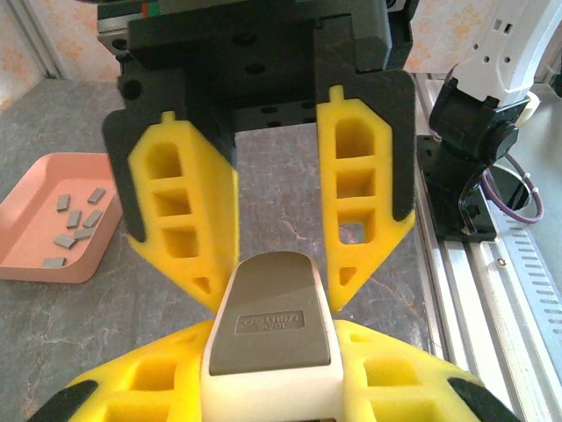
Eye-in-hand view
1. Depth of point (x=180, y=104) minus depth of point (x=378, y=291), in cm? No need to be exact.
-28
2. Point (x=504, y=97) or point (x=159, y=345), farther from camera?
point (x=504, y=97)
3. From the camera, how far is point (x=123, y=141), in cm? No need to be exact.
10
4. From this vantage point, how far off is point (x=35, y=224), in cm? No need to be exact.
44
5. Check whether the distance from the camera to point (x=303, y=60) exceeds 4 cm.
yes
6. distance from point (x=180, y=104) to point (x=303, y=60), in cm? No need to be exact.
4
